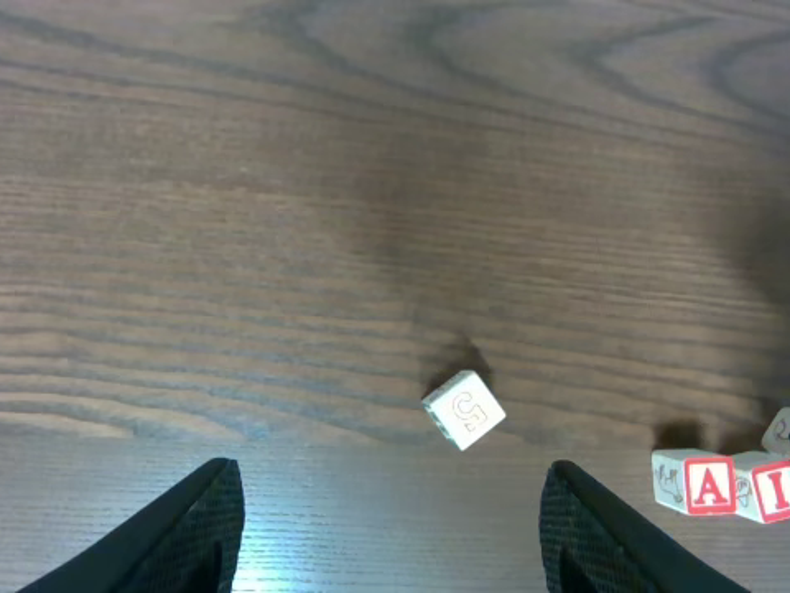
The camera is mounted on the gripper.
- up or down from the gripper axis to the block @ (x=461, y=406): down
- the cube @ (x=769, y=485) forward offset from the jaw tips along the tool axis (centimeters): 15
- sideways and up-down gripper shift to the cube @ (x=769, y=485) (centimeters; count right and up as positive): [21, -15]
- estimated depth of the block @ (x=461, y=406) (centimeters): 28
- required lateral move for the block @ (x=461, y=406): right
